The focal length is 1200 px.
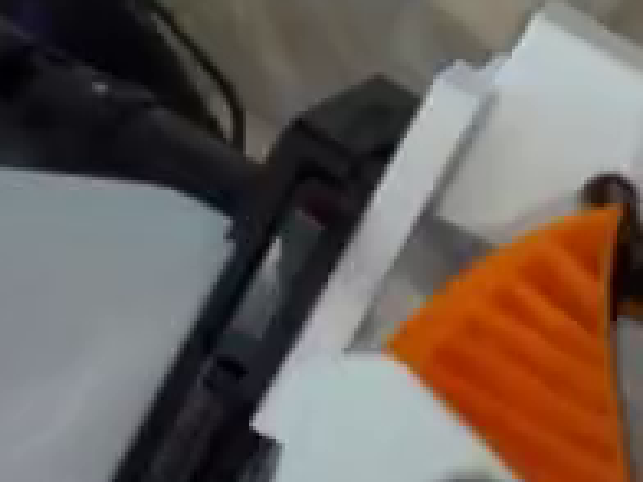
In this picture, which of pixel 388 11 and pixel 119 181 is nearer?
pixel 119 181

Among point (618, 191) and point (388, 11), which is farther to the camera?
point (388, 11)

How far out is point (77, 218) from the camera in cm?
20.6

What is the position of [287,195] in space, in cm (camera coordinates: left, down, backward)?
(0.5, -0.8, -21.3)

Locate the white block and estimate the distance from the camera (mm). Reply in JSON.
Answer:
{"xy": [598, 113], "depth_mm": 199}

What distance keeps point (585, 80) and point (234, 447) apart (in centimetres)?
9.3

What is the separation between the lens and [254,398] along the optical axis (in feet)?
0.719

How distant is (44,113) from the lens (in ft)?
0.787

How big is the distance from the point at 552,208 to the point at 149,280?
7.0 cm

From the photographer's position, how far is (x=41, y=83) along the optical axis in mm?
245

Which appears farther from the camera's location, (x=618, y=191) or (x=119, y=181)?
(x=119, y=181)

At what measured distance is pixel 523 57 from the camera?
200 millimetres

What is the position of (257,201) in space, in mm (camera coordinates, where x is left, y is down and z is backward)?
(10, -7, -216)

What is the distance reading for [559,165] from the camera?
0.665 ft

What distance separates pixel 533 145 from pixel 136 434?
0.288 feet

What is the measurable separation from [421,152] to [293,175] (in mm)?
25

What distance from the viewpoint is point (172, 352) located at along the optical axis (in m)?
0.225

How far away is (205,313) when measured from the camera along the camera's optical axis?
0.223 m
